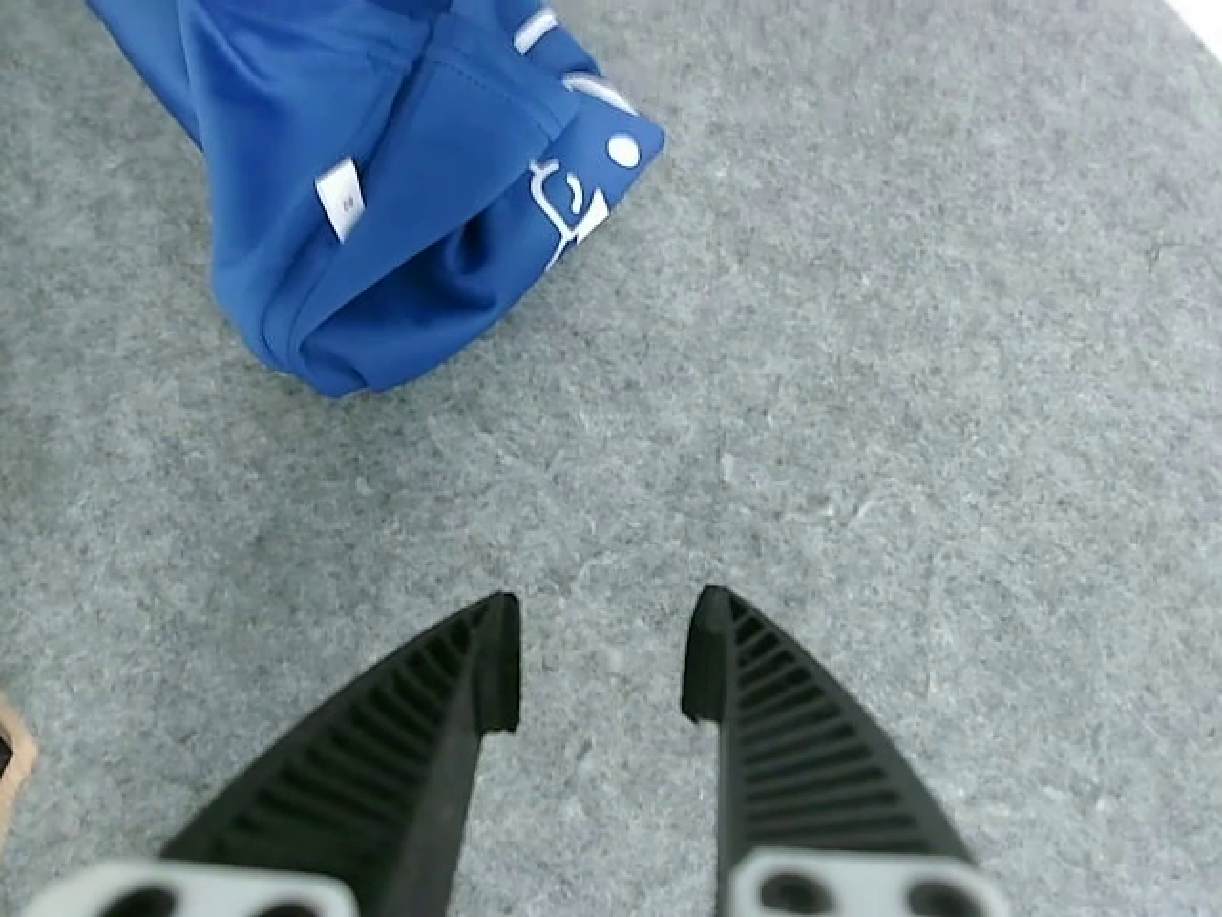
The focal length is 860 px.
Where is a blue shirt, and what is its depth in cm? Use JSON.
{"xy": [382, 172], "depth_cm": 24.5}
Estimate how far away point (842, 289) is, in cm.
31.1
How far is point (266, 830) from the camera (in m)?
0.08
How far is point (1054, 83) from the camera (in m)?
0.34
